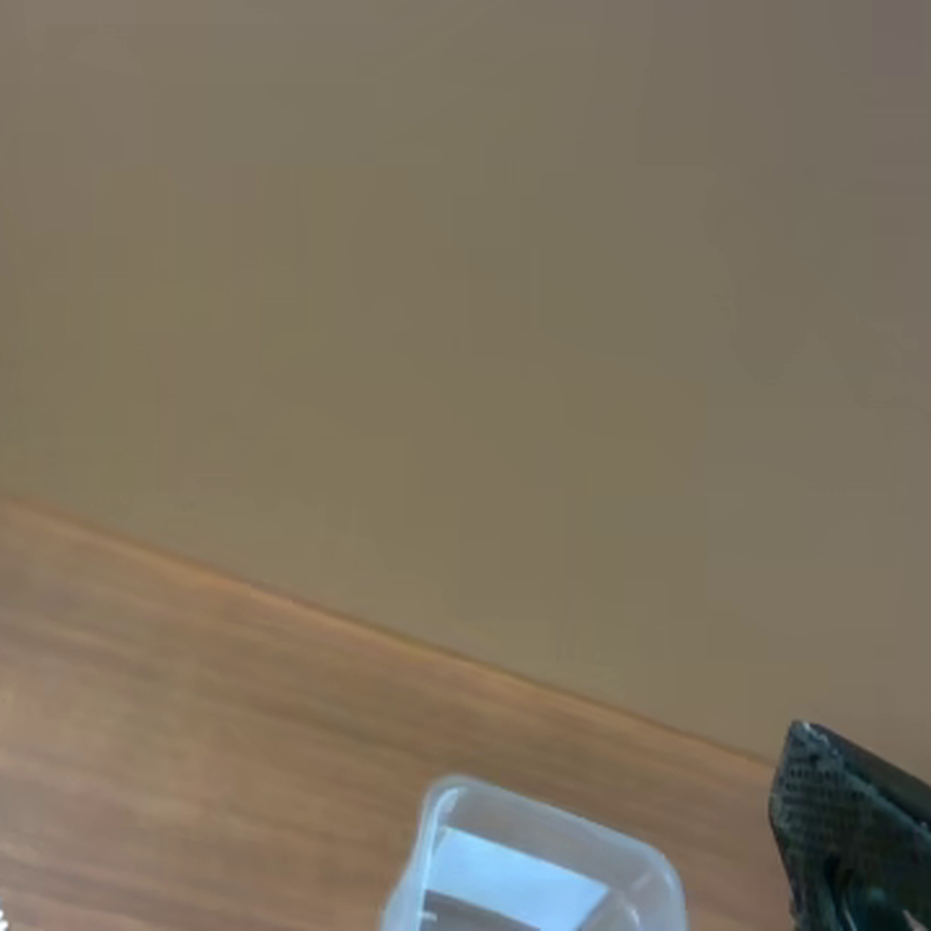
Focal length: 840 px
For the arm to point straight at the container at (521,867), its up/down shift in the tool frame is 0.30 metres down.
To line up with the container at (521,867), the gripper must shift right.
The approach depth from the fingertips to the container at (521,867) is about 0.23 metres.
